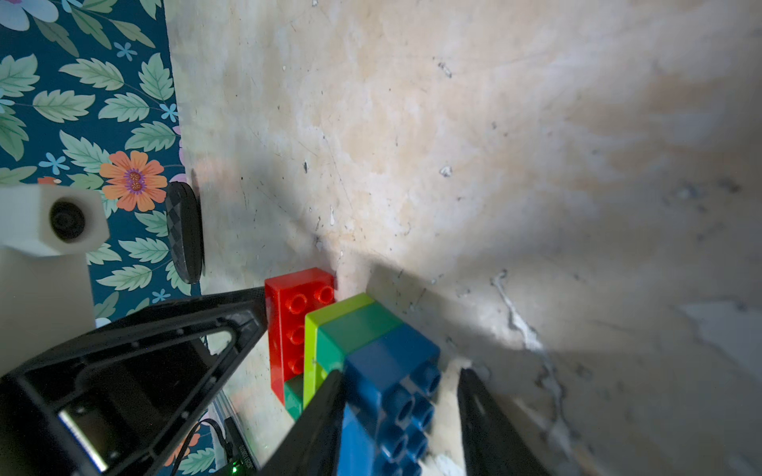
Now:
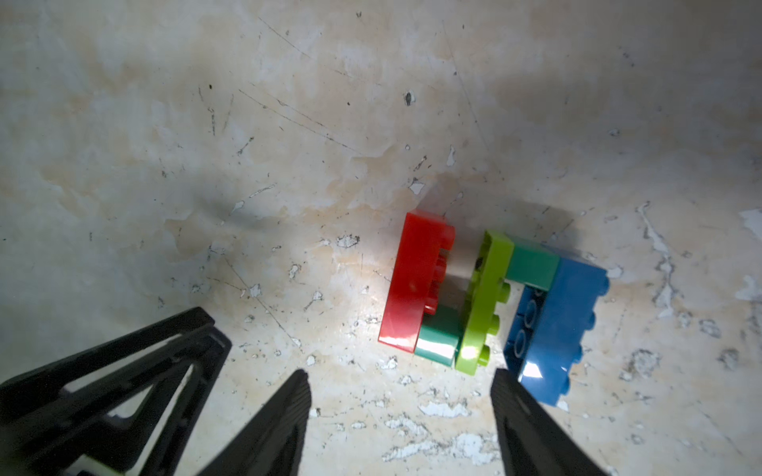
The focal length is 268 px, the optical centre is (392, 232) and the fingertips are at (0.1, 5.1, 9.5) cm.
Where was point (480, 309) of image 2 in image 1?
[306, 385]
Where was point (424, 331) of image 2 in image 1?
[287, 389]
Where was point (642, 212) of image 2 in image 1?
[499, 286]
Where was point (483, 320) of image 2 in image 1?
[308, 396]
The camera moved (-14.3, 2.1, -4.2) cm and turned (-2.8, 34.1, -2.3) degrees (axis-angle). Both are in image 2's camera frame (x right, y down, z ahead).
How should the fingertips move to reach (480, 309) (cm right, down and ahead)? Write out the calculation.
In image 1: (306, 385)
Lens distortion: small
Without the rotation = (306, 385) rotated by (2.8, -34.1, 2.3) degrees = (48, 435)
Shift in x = 48 - 480 = -432 px
Pixels from centre = 48 - 392 = -344 px
Depth = (focal length × move right - pixels from centre × move ahead) / shift = (268 × (-14.3) - (-344) × (-4.2)) / (-432) = (-3832.4 - 1444.8) / (-432) = -5277.2 / (-432) = 12.2 cm
Right of the camera ≈ 4.0 cm
Down from the camera ≈ 3.3 cm
Offset = (right, down, depth) - fingertips = (4.0, 3.3, 12.2) - (0.1, 5.1, 9.5) = (3.9, -1.8, 2.7) cm
If I closed now, would that point be between the fingertips? no
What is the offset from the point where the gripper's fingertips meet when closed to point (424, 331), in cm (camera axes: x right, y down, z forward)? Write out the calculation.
In image 1: (287, 389)
Lens distortion: small
Without the rotation = (287, 389) rotated by (2.8, -34.1, 2.3) degrees = (2, 453)
Shift in x = 2 - 424 = -422 px
Pixels from centre = 2 - 392 = -390 px
Depth = (focal length × move right - pixels from centre × move ahead) / shift = (268 × (-14.3) - (-390) × (-4.2)) / (-422) = (-3832.4 - 1638) / (-422) = -5470.4 / (-422) = 13.0 cm
Right of the camera ≈ 1.6 cm
Down from the camera ≈ 4.5 cm
Offset = (right, down, depth) - fingertips = (1.6, 4.5, 13.0) - (0.1, 5.1, 9.5) = (1.5, -0.6, 3.5) cm
If I closed now, would that point be between the fingertips? no
